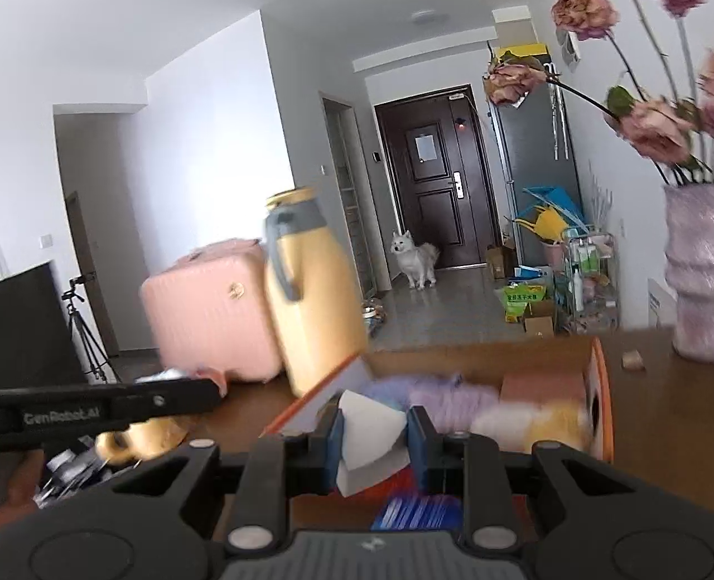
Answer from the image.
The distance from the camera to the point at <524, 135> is 8.9 ft.
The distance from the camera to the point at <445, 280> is 14.7 ft.
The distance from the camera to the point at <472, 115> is 14.3 ft.
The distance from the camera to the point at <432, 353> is 1.8 ft.
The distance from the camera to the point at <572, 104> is 7.4 ft.
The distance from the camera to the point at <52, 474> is 1.4 ft.
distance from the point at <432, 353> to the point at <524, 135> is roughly 9.0 ft
